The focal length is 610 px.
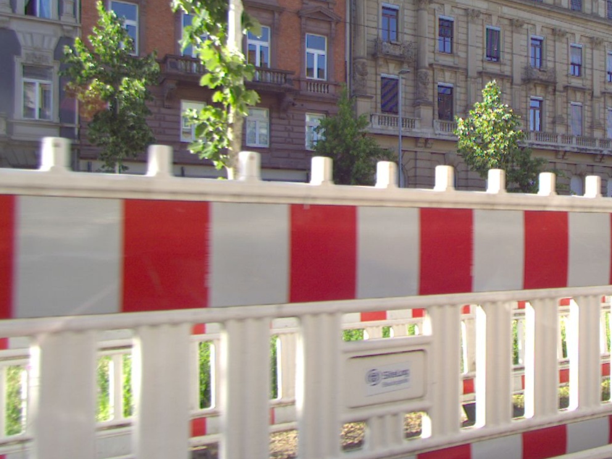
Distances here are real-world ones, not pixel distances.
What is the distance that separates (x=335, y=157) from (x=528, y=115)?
731 inches

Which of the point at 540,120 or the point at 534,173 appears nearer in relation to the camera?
the point at 534,173

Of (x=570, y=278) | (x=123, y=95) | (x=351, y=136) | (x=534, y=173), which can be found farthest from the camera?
(x=534, y=173)

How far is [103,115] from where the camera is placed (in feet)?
43.9

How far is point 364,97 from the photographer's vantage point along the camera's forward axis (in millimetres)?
30991

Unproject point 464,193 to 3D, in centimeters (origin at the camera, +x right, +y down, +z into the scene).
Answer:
(900, -196, 3363)

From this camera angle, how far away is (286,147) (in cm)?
3005

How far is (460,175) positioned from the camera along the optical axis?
110ft

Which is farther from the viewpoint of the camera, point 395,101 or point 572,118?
point 572,118

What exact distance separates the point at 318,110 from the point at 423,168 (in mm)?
6439

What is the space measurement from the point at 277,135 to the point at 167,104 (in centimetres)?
512

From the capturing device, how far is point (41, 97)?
32.4 metres

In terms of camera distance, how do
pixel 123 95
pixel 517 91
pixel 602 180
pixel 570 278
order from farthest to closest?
pixel 602 180 > pixel 517 91 > pixel 123 95 > pixel 570 278

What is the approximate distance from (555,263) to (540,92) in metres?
37.6

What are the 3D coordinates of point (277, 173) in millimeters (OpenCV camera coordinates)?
(-1270, -2585, 29936)

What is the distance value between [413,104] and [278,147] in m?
8.05

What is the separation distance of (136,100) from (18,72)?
52.9 feet

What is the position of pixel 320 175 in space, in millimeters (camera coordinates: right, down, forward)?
(699, -2326, 27365)

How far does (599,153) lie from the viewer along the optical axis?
37.0m

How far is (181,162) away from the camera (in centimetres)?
2845

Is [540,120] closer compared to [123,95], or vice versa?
[123,95]

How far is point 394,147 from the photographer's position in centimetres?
3159

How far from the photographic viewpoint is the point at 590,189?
37080 millimetres
